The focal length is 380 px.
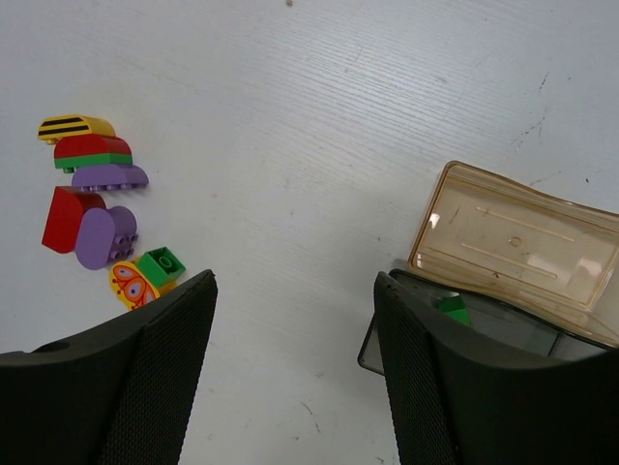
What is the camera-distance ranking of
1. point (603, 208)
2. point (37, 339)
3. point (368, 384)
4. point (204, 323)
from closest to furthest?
point (204, 323)
point (603, 208)
point (368, 384)
point (37, 339)

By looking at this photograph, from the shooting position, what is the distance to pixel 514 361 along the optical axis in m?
0.07

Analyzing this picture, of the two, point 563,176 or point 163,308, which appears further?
point 563,176

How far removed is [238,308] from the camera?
0.37 meters

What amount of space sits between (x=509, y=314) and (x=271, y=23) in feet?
1.05

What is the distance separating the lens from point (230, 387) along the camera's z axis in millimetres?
389

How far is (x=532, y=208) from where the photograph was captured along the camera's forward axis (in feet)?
0.99

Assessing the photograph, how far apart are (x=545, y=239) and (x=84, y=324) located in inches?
18.39

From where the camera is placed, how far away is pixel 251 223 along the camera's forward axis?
35.8 cm

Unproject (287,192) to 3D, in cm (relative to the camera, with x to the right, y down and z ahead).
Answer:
(-2.0, -4.2, 34.6)

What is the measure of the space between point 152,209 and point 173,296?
0.963 feet

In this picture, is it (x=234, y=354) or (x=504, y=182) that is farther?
(x=234, y=354)

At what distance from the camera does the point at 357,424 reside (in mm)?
363

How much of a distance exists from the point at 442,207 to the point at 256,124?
7.06 inches

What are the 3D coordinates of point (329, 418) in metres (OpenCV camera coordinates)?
(0.019, 0.175, 0.369)

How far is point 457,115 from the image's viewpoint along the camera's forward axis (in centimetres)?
30.5

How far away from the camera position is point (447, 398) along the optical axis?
73 mm
